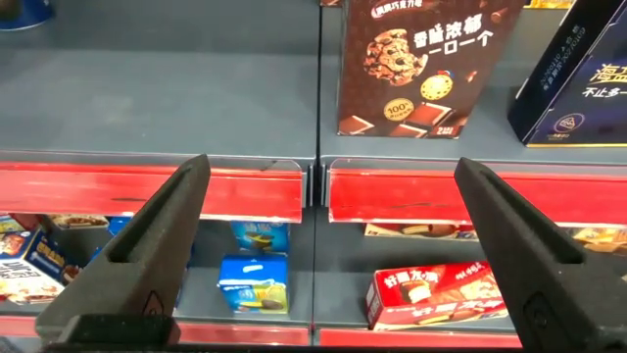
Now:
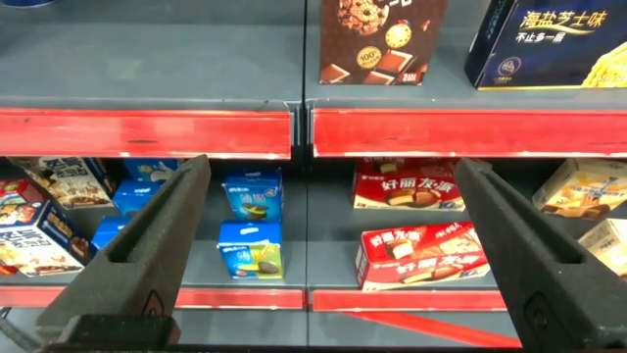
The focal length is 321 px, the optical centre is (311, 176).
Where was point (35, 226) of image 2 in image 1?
[23, 258]
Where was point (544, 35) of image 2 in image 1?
[618, 91]
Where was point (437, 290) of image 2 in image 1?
[454, 333]
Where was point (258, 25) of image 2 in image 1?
[266, 54]
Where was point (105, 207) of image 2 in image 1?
[102, 229]
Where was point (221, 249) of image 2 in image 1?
[222, 288]
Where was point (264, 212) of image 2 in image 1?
[269, 241]
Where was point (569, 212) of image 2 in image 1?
[599, 247]
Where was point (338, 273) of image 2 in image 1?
[347, 307]
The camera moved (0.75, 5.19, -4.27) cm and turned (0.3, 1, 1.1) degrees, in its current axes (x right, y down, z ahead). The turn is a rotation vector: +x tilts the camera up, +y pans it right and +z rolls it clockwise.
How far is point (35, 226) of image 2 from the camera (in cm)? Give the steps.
Match in image 1: (23, 258)
Lens distortion: small
With the camera's turn undone = (23, 258) rotated by (-0.3, -1, -1.1) degrees = (14, 267)
Shift in y = 267 - 226 = 41 px
Pixels from centre = 267 - 176 = 91 px
Depth = (focal length * move down - pixels from centre * move ahead) / shift = (321 * 5.19 - 91 * (-4.27)) / 41 = (1665.99 - (-388.57)) / 41 = 2054.56 / 41 = 50.1 cm
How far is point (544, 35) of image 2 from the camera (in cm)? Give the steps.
Match in image 1: (618, 91)
Lens distortion: small
With the camera's turn undone = (618, 91) rotated by (-0.3, -1, -1.1) degrees = (605, 88)
Shift in x = 605 - 544 = 61 px
Pixels from centre = 605 - 311 = 294 px
Depth = (focal length * move right - pixels from centre * move ahead) / shift = (321 * 0.75 - 294 * (-4.27)) / 61 = (240.75 - (-1255.38)) / 61 = 1496.13 / 61 = 24.5 cm
